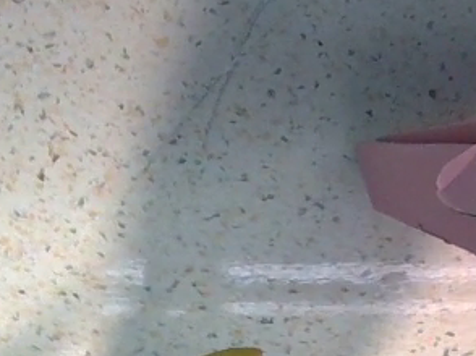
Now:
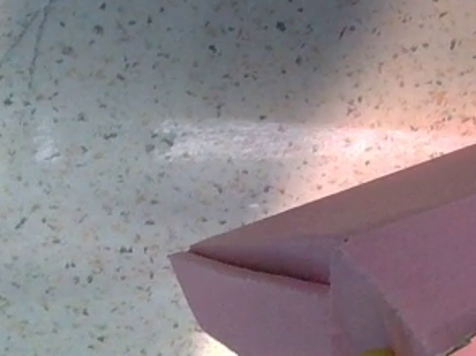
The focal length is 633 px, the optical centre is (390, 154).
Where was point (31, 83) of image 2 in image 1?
[205, 142]
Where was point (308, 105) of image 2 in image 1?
hidden
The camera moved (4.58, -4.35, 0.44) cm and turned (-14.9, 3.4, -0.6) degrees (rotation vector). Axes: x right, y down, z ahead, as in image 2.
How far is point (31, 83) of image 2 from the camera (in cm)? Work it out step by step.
Same point in image 1: (205, 142)
Lens distortion: small
Without the rotation = (205, 142) rotated by (14.9, -3.4, 0.6) degrees = (156, -32)
Parallax in x = 156 − 31 = 125 px
Pixels from centre = 156 − 390 = -234 px
Depth = (focal length × move right − pixels from centre × move ahead) / parallax = (633 × 4.58 − (-234) × 0.44) / 125 = (2899.14 − (-102.96)) / 125 = 3002.1 / 125 = 24.0 cm
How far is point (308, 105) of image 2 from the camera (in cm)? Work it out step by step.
Same point in image 1: hidden, so can't triangulate
Estimated depth ≈ 26.8 cm
